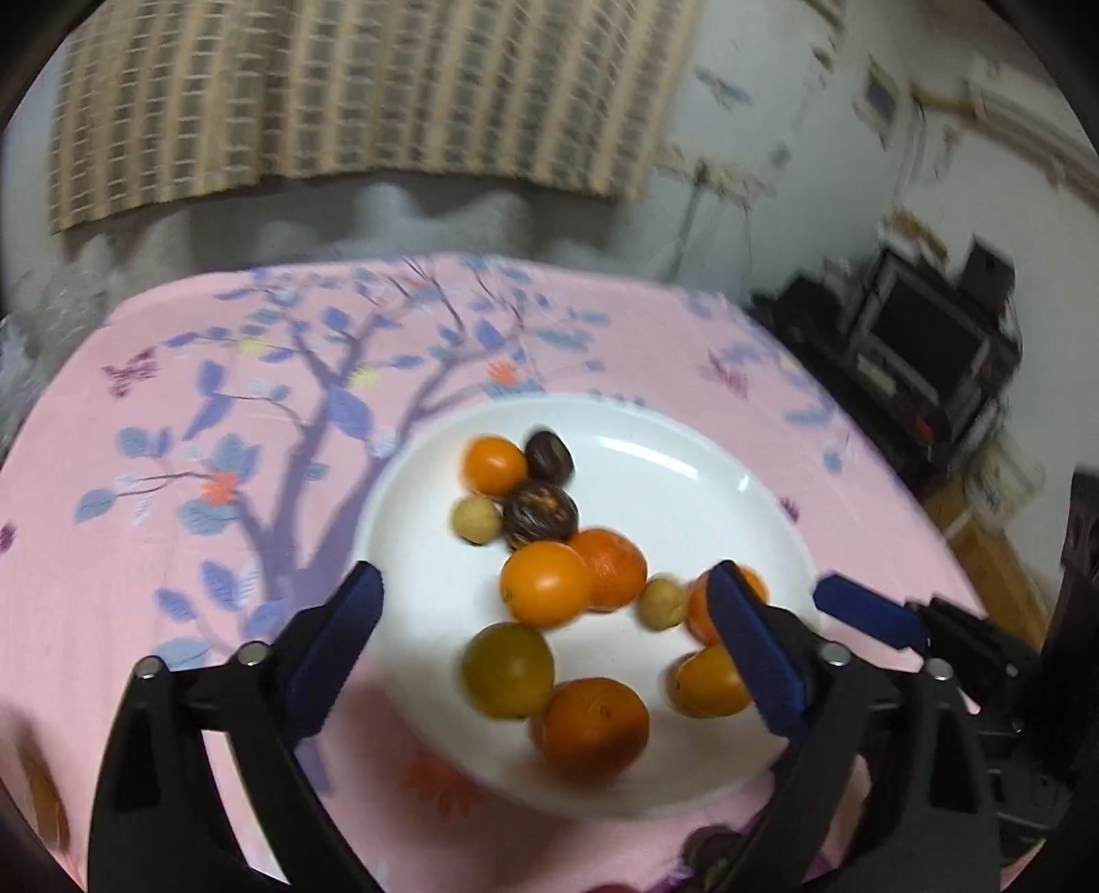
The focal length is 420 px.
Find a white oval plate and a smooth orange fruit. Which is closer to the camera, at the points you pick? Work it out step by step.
White oval plate: pixel (650, 479), depth ≈ 28.2 cm
Smooth orange fruit: pixel (547, 578), depth ≈ 15.7 cm
Comparison: 15.7 < 28.2
Answer: smooth orange fruit
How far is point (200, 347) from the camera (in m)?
0.276
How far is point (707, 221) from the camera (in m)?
0.969
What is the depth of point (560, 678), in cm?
17.5
